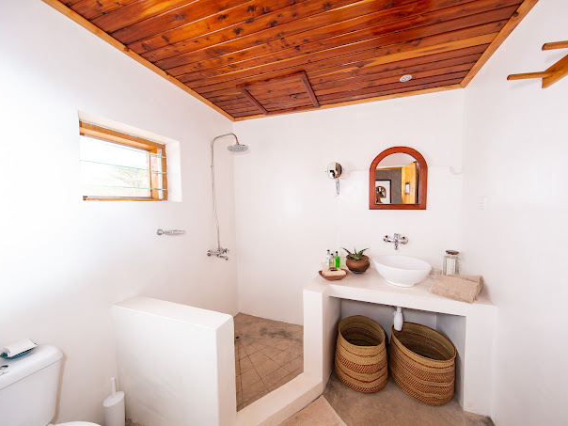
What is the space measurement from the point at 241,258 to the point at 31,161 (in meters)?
1.84

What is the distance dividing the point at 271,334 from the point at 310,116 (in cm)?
231

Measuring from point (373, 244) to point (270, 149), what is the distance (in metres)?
1.50

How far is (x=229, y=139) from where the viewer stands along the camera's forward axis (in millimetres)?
2395

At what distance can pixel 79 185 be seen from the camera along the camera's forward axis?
3.93 feet

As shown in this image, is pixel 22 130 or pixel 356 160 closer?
pixel 22 130

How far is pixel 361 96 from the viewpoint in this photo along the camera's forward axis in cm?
191

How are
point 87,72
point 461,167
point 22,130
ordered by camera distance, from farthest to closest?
point 461,167 → point 87,72 → point 22,130

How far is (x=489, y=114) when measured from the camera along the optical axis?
1323 millimetres

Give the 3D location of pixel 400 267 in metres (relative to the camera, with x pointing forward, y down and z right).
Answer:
(1.79, 0.49, 1.04)

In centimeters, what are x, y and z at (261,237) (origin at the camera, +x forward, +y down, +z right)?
(244, 29, -24)

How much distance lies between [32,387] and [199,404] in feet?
2.28

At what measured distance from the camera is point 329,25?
1167mm

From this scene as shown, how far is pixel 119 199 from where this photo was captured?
144cm

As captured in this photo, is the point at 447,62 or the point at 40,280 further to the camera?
the point at 447,62

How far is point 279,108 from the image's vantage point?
7.16ft

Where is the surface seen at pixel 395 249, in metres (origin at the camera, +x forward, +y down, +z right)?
(1.93, 0.35, 1.07)

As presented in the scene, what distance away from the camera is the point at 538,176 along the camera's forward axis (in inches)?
36.4

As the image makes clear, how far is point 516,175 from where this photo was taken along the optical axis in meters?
1.07

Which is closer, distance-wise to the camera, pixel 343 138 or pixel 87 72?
pixel 87 72

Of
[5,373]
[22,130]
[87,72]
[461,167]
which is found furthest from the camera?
[461,167]

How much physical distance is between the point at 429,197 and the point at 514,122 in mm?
809

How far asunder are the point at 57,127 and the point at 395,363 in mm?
2589
